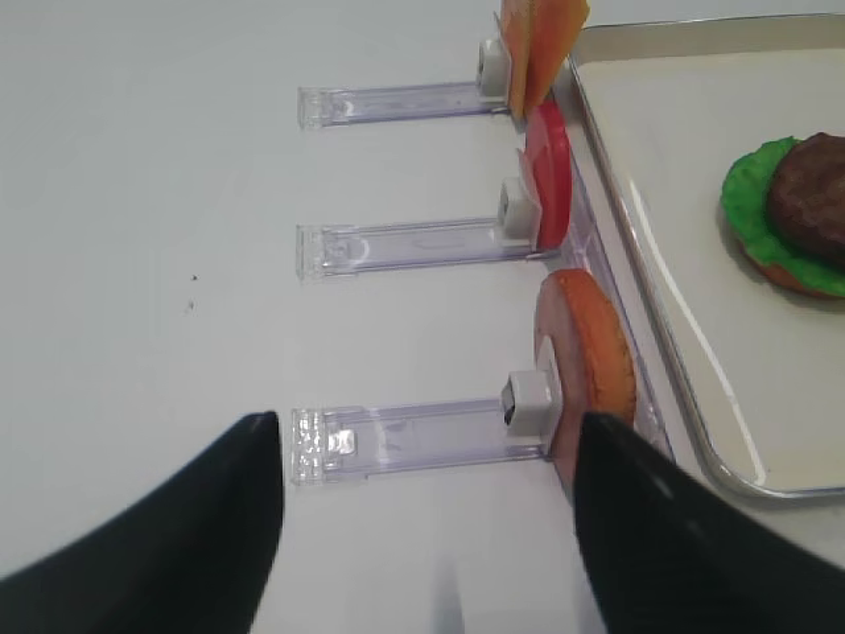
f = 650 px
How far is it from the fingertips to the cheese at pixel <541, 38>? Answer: It measures 36.2 centimetres.
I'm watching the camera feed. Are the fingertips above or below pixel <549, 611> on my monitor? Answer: In the photo, the fingertips are above pixel <549, 611>.
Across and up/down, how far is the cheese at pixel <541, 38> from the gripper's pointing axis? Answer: Shift 7.9 centimetres to the right and 6.6 centimetres up.
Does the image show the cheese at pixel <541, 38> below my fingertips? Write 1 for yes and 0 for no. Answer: 0.
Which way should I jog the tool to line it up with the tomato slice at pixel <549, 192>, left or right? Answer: The answer is right.
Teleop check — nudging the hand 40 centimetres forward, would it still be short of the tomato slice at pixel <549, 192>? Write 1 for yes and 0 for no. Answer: 0
